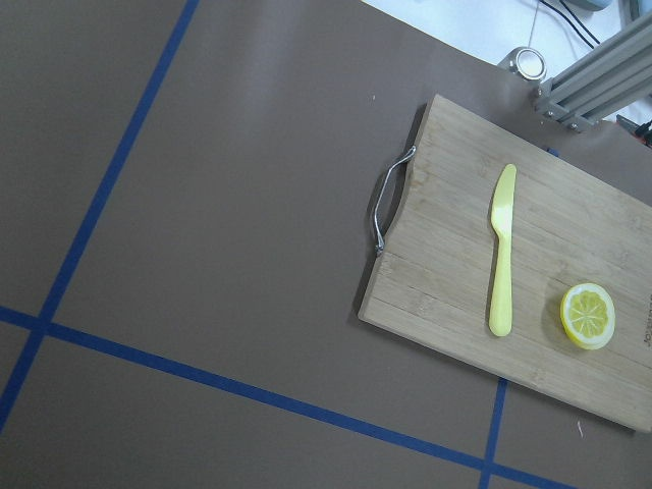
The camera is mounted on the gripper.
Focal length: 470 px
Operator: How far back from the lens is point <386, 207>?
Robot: 456 millimetres
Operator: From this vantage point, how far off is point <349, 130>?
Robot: 462 millimetres
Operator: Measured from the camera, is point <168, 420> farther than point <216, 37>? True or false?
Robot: False
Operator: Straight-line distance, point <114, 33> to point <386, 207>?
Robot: 290 millimetres
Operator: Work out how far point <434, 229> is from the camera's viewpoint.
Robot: 449 millimetres
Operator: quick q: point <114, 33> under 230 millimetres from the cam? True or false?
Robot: False
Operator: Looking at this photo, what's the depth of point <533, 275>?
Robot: 470 millimetres
